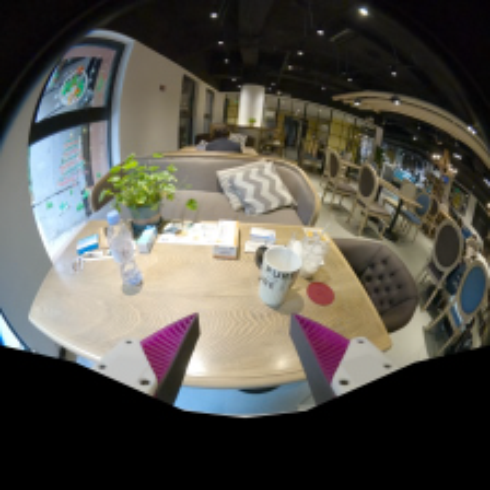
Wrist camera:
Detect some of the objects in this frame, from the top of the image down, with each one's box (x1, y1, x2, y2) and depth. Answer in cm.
1. green potted plant: [374, 147, 385, 173]; 464.6 cm
2. gray sofa: [92, 151, 319, 225]; 151.8 cm
3. wooden chair: [322, 151, 357, 206]; 276.0 cm
4. green potted plant: [98, 153, 197, 234]; 56.2 cm
5. gray zigzag pillow: [230, 162, 298, 214]; 137.0 cm
6. wooden chair: [348, 164, 392, 238]; 202.7 cm
7. clear plastic bottle: [107, 210, 142, 287]; 38.1 cm
8. tissue box: [212, 221, 238, 258]; 65.1 cm
9. tissue box: [136, 228, 158, 254]; 57.2 cm
10. tissue box: [77, 234, 98, 254]; 53.2 cm
11. clear glass cup: [300, 234, 328, 278]; 56.5 cm
12. gray tufted armchair: [335, 238, 418, 332]; 79.7 cm
13. white mug: [256, 245, 302, 306]; 47.9 cm
14. red round coaster: [306, 282, 335, 306]; 52.0 cm

